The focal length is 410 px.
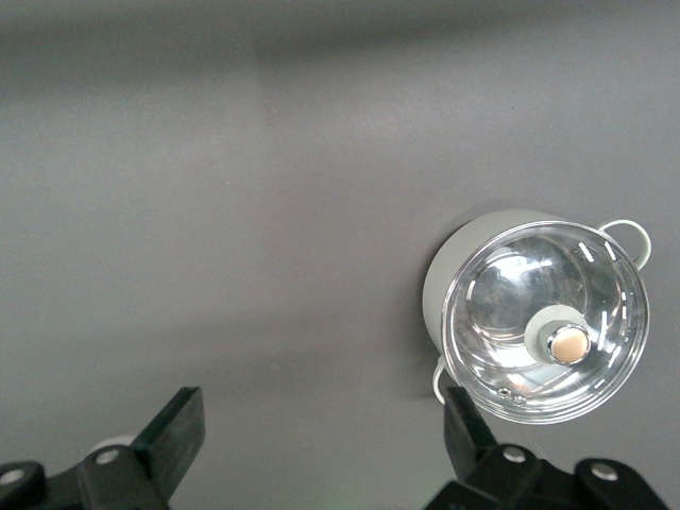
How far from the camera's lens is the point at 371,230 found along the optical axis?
0.586 meters

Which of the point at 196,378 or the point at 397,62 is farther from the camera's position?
the point at 196,378

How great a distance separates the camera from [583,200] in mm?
575

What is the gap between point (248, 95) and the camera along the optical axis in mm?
554

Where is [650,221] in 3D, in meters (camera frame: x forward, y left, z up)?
(0.580, -0.438, 0.050)

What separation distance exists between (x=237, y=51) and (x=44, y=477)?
1.815 feet

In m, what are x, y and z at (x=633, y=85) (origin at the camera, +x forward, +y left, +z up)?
(0.547, -0.391, 0.230)

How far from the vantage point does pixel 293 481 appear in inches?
26.06

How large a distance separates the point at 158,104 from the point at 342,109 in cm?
25.1

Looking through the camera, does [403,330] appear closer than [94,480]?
No

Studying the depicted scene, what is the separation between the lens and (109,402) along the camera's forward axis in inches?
25.16

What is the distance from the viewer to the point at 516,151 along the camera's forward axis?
56.4cm

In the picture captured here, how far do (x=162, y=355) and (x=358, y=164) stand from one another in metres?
0.411

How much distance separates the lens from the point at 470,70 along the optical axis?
546mm

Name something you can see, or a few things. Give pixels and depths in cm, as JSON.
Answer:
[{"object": "pot", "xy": [547, 319], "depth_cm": 43.5}]

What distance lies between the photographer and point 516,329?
0.568 m

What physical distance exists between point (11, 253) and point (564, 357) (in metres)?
0.744
